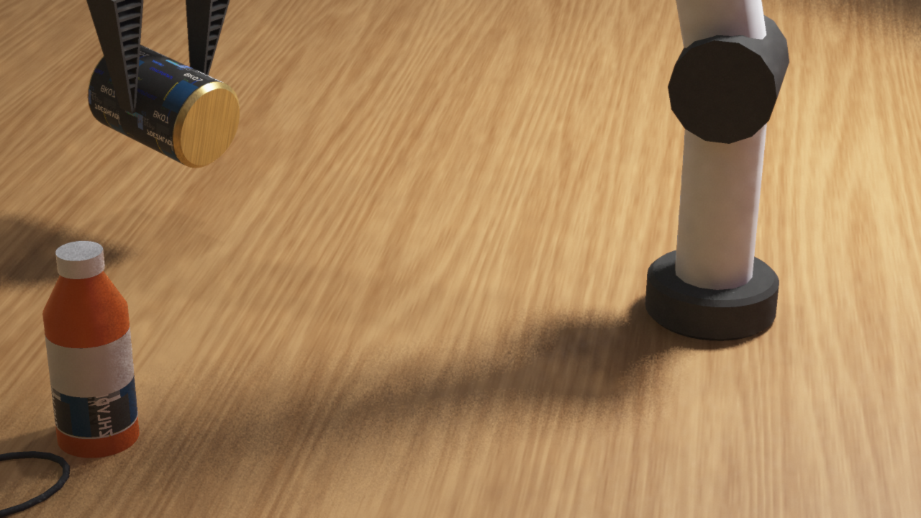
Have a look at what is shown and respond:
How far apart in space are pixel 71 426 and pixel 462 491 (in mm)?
263

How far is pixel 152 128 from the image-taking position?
131.6 cm

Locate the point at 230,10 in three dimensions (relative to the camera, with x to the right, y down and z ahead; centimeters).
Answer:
(-28.0, -30.3, 199.9)

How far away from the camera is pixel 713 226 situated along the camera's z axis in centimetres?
123.1

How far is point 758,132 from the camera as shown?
1.206 m

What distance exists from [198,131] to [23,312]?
0.199 metres

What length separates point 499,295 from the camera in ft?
4.324

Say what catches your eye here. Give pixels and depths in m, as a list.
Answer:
- bottle (90, 356): 1.065 m

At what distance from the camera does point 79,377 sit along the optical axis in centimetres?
107.1

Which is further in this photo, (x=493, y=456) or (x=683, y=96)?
(x=683, y=96)

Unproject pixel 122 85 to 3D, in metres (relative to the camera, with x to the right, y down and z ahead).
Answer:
(-0.268, -0.137, 1.304)

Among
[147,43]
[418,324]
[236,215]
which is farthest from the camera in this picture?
[147,43]

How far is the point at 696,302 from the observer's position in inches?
48.78

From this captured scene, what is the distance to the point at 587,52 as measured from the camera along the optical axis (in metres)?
1.865

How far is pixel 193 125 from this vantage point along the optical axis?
1311 mm

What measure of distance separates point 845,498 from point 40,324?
0.618 metres

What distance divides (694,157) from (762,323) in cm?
14.2

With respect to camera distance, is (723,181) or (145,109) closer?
(723,181)
